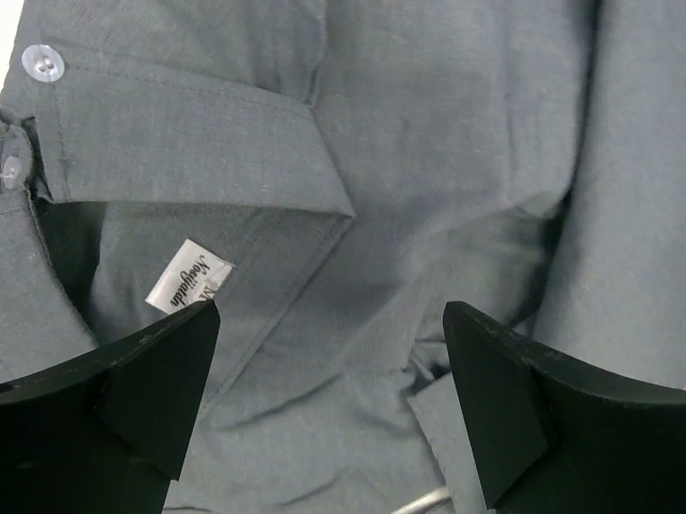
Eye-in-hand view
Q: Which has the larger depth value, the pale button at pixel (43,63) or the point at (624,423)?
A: Looks like the pale button at pixel (43,63).
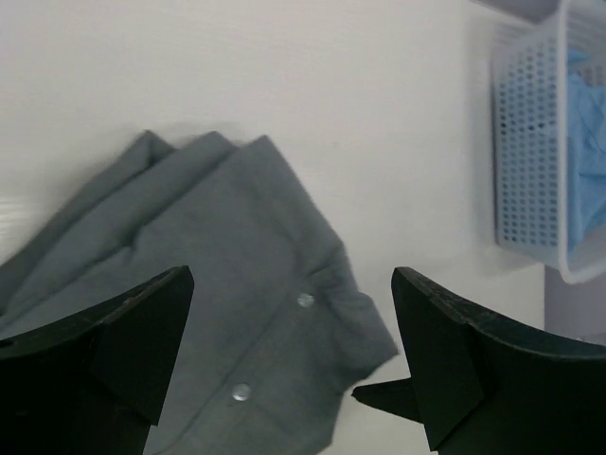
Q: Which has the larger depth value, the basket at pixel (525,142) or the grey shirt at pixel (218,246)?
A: Looks like the basket.
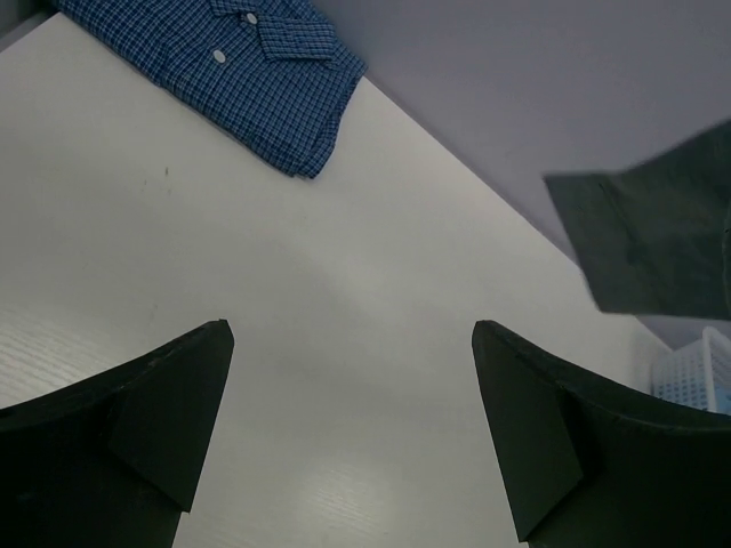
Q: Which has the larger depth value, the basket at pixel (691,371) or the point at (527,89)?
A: Looks like the basket at pixel (691,371).
